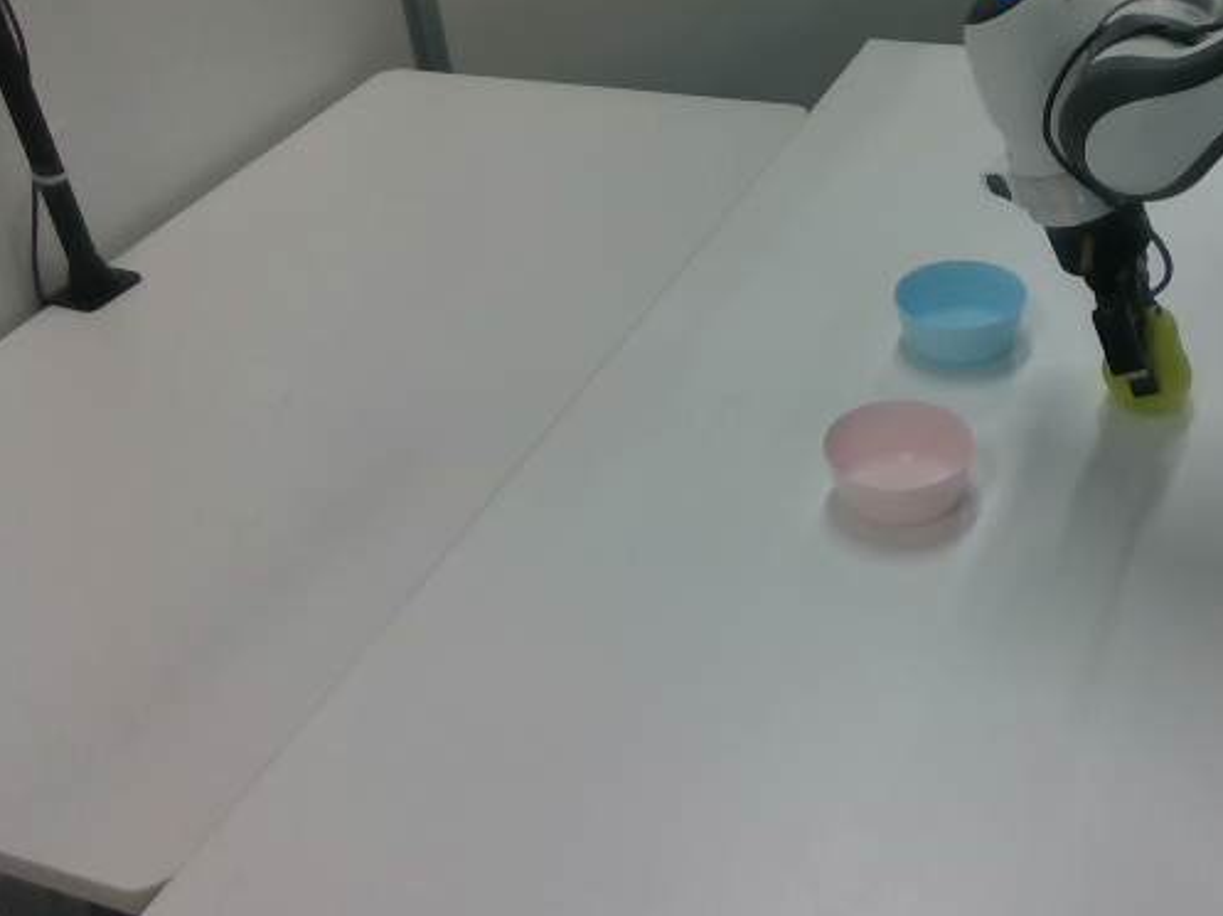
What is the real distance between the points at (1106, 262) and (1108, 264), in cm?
0.3
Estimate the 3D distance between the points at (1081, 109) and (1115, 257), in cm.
19.6
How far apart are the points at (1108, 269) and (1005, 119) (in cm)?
15.0
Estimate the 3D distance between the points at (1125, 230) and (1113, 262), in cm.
2.6
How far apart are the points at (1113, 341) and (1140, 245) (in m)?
0.074
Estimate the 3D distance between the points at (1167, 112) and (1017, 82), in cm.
13.8
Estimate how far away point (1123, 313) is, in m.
1.120
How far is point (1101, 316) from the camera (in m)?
1.128
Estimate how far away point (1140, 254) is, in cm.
113.1
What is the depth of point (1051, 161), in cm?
107.0
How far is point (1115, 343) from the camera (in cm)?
113.5
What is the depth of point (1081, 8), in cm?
100.8
